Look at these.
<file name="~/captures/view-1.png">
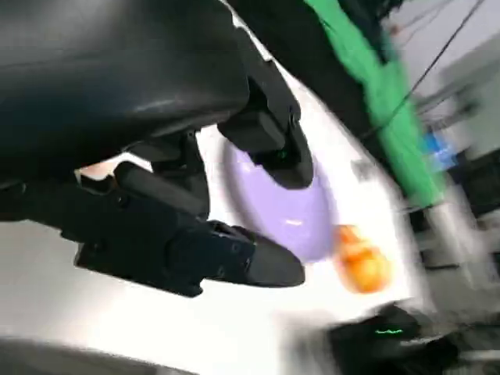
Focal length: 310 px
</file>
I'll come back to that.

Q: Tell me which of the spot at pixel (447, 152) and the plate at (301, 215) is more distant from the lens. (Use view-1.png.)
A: The spot at pixel (447, 152)
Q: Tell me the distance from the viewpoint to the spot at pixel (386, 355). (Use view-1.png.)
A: About 26.4cm
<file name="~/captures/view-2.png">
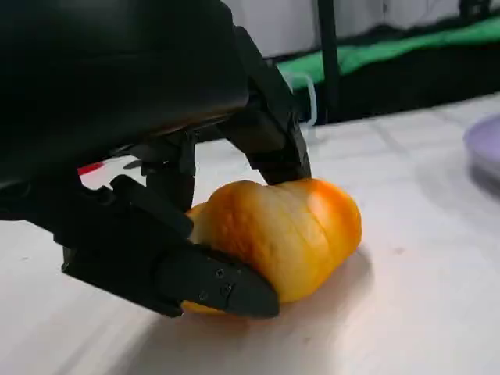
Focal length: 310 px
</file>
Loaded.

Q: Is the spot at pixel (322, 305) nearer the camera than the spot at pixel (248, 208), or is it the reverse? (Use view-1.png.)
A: The spot at pixel (248, 208)
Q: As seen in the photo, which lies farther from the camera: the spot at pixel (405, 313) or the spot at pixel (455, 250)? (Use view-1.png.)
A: The spot at pixel (455, 250)
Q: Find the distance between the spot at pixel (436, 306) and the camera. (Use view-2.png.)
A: About 12.9cm
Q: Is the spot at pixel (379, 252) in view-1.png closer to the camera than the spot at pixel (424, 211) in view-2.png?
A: No
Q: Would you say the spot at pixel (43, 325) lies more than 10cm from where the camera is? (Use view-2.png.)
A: Yes
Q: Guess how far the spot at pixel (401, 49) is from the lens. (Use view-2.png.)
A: About 49.5cm
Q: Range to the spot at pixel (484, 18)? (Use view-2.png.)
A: About 73.1cm
